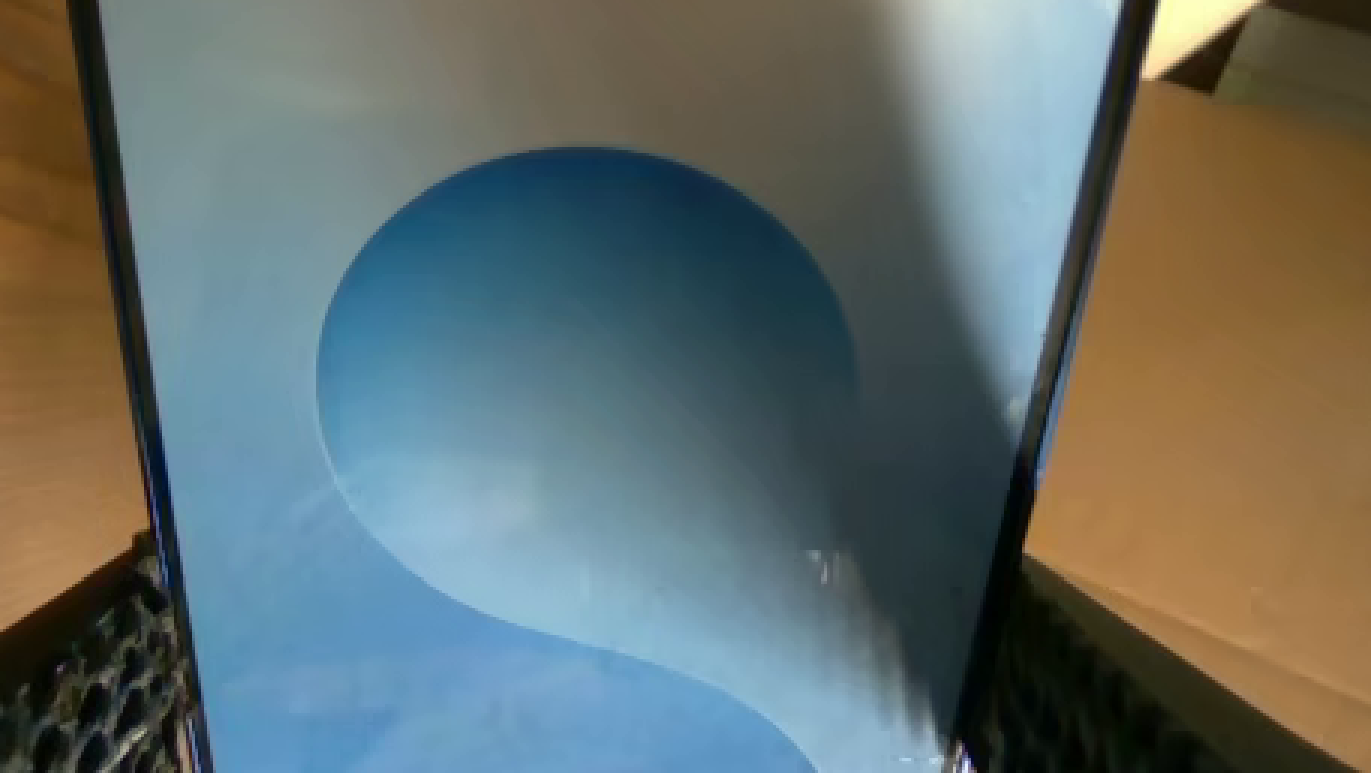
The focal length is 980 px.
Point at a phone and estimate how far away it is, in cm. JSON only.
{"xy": [614, 22], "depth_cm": 6.8}
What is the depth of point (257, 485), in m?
0.08
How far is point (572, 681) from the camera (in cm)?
8.8
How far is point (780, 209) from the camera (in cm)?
7.2
